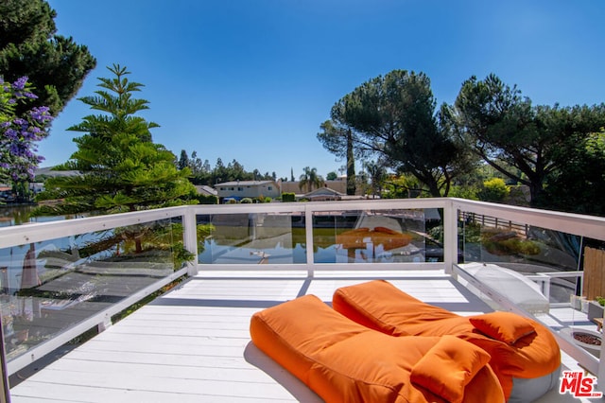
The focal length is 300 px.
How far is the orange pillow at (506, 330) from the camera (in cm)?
149.9
